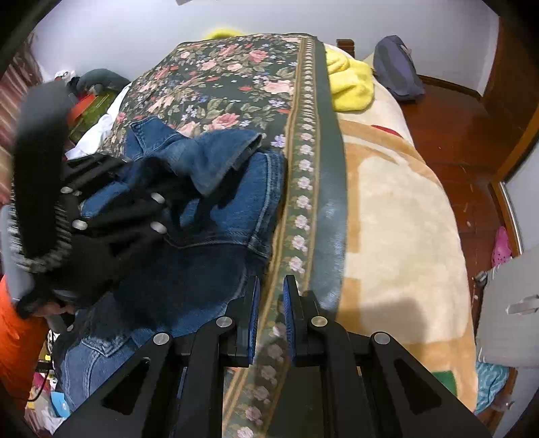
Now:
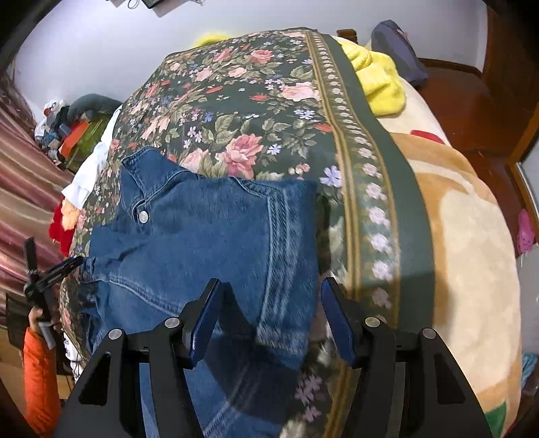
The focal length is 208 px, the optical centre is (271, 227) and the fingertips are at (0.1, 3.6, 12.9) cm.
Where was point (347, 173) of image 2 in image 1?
[289, 138]
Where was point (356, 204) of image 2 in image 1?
[292, 158]
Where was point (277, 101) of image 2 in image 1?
[258, 92]
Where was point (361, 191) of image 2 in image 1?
[296, 149]
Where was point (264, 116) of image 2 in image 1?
[245, 101]
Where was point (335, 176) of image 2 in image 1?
[281, 140]
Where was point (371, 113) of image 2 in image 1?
[332, 107]
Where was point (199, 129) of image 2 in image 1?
[195, 107]
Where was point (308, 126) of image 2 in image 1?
[272, 109]
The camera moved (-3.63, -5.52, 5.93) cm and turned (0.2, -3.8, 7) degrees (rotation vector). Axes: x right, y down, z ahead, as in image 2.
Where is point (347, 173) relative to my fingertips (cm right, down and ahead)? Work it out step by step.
Match in image 1: (289, 138)
Lens distortion: too large to triangulate
Estimated depth ≈ 14.7 cm
Right of the camera ≈ 5.8 cm
Down from the camera ≈ -4.1 cm
From the fingertips = (right, down, depth) − fingertips = (5.8, -4.1, 14.7) − (0.1, 3.6, 12.9) = (5.7, -7.7, 1.8) cm
Between the fingers? no
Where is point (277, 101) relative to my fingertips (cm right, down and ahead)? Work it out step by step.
Match in image 1: (258, 92)
Lens distortion: too large to triangulate
Estimated depth ≈ 23.6 cm
Right of the camera ≈ 0.8 cm
Down from the camera ≈ -16.5 cm
From the fingertips = (right, down, depth) − fingertips = (0.8, -16.5, 23.6) − (0.1, 3.6, 12.9) = (0.7, -20.1, 10.7) cm
Between the fingers? no
